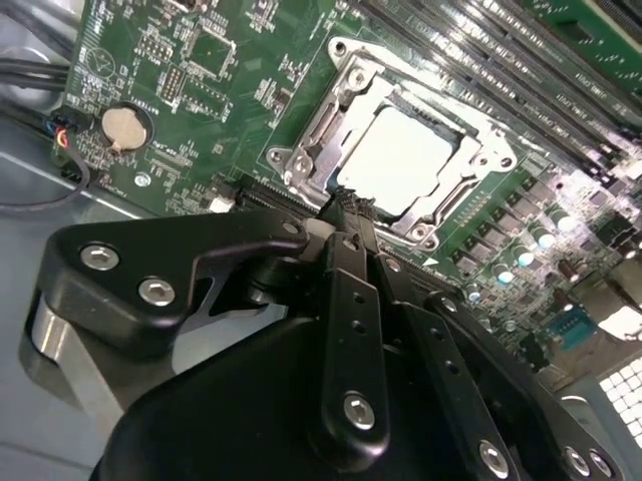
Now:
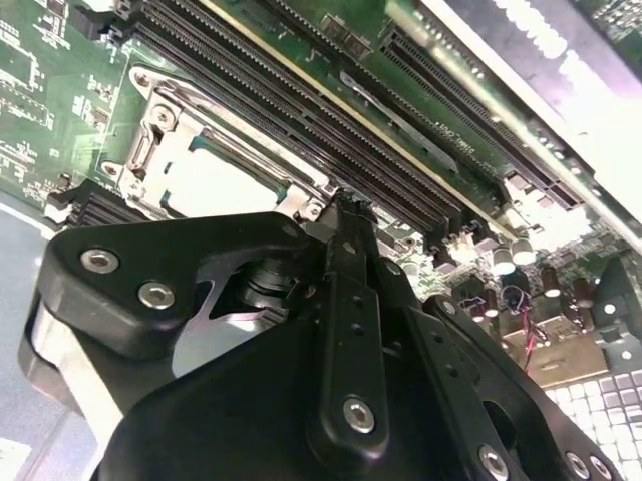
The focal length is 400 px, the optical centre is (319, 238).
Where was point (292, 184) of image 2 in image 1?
[465, 135]
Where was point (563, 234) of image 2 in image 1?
out of view
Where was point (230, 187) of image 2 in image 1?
[408, 147]
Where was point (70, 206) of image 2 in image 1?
[234, 200]
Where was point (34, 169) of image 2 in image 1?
[188, 173]
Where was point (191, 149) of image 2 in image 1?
[376, 112]
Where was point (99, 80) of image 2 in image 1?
[292, 59]
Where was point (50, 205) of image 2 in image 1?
[217, 200]
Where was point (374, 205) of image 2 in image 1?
[535, 149]
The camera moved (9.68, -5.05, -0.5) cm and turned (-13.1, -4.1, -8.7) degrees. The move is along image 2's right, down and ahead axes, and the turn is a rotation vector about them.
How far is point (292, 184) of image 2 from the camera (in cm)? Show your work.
Match in image 1: (465, 135)
Lens distortion: small
Corrected for the turn = (465, 135) rotated by (13.1, 4.1, 8.7) degrees = (536, 54)
Shift in x = 536 - 292 = 244 px
Pixels from centre = 536 - 319 = 217 px
Depth = (focal length * move right - pixels from centre * move ahead) / shift = (400 * 9.68 - 217 * (-0.5)) / 244 = (3872 - (-108.5)) / 244 = 3980.5 / 244 = 16.3 cm
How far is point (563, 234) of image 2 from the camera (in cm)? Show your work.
Match in image 1: out of view, so can't triangulate
Depth by eye: about 16.0 cm
